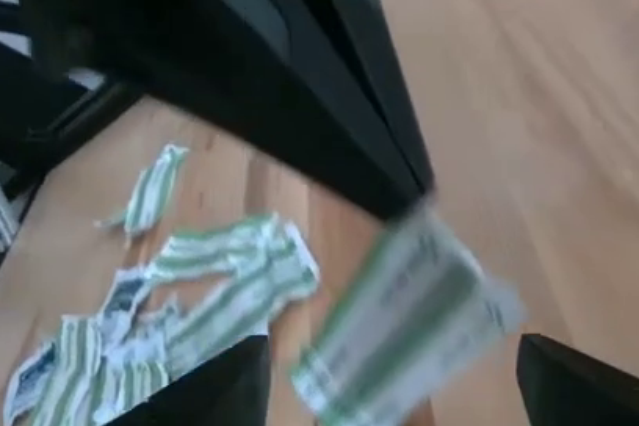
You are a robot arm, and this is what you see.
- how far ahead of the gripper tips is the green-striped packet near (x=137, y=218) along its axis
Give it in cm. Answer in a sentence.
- Measured along the approach axis, the fingertips are short of the green-striped packet near (x=137, y=218) by 23.4 cm.
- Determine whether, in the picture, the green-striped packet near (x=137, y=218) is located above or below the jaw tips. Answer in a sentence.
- In the picture, the green-striped packet near (x=137, y=218) is above the jaw tips.
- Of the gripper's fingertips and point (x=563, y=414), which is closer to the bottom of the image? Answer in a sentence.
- Point (x=563, y=414) is nearer the bottom of the image than the gripper's fingertips.
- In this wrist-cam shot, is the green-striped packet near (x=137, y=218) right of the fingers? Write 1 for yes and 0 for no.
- 0
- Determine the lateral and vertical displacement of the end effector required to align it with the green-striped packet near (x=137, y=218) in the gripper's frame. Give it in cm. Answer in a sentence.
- Move the gripper 15.6 cm to the left and 3.4 cm down.
